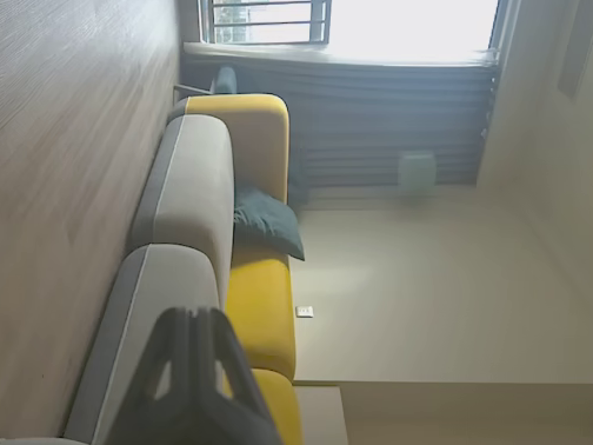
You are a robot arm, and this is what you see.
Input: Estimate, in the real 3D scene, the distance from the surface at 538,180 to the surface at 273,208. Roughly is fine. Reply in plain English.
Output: The direct distance between the surface at 538,180 and the surface at 273,208 works out to 191 cm.
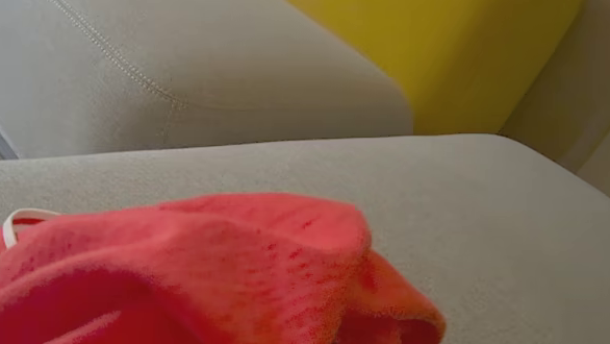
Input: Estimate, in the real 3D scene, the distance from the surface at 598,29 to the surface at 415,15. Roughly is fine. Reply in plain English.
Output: The direct distance between the surface at 598,29 and the surface at 415,15 works out to 34 cm.
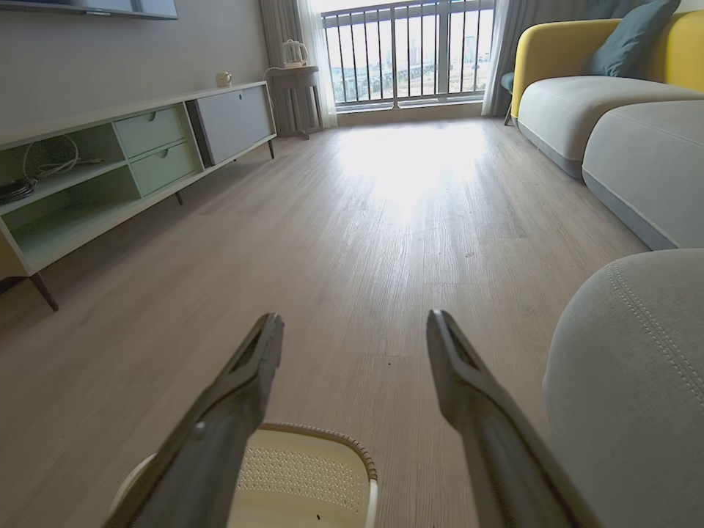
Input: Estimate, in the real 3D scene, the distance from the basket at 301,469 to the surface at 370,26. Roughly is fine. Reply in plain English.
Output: The direct distance between the basket at 301,469 and the surface at 370,26 works out to 374 cm.
